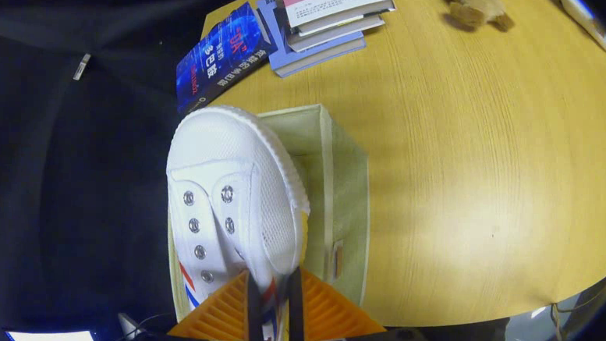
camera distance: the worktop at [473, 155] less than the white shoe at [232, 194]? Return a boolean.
false

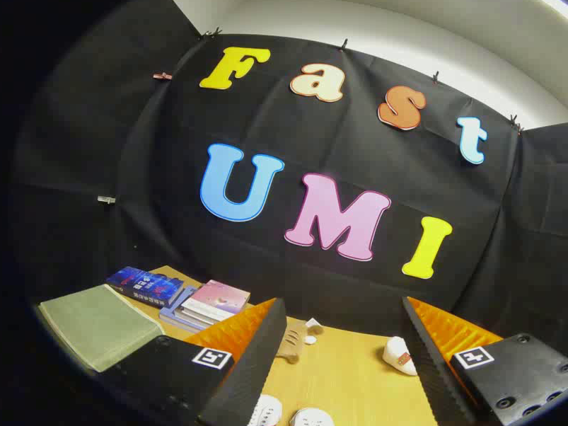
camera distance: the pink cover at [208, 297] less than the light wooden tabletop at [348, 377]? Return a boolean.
false

